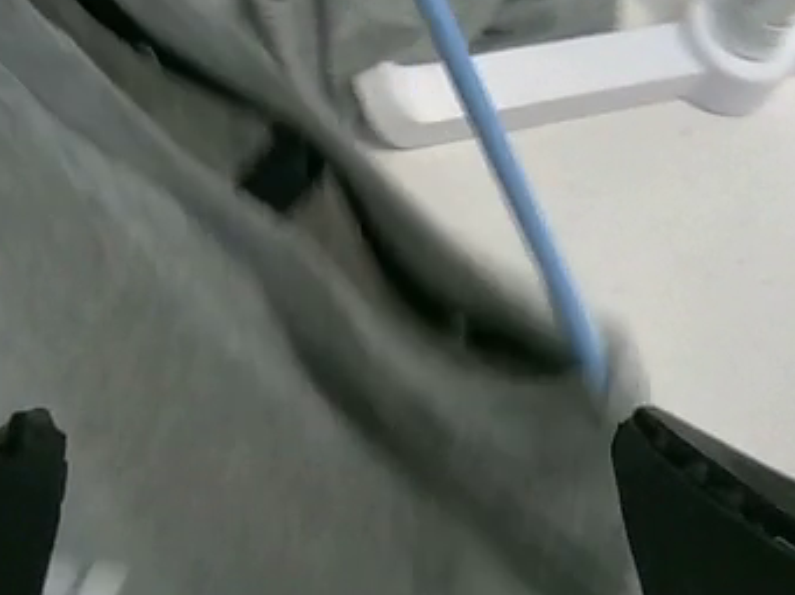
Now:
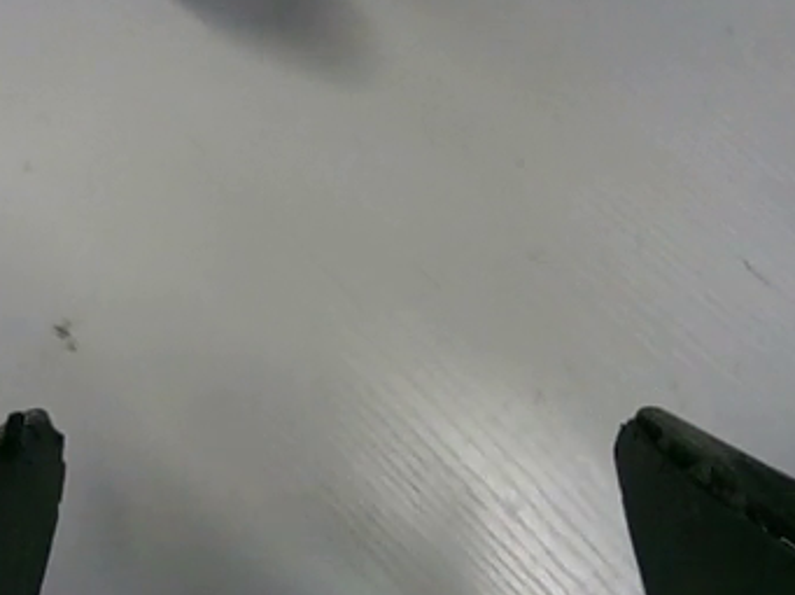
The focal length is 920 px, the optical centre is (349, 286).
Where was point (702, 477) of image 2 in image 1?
on the gripper
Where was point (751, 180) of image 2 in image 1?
hidden
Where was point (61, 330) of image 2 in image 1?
hidden
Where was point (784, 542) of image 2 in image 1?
on the gripper
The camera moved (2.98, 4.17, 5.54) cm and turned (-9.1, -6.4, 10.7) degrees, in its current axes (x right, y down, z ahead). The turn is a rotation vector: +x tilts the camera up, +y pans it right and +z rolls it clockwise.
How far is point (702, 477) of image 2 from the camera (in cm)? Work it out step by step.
In image 1: it moves with the camera, so can't triangulate
Depth by eye ≈ 11.3 cm
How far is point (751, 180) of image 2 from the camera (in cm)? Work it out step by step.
In image 1: hidden, so can't triangulate
Depth by eye ≈ 28.0 cm
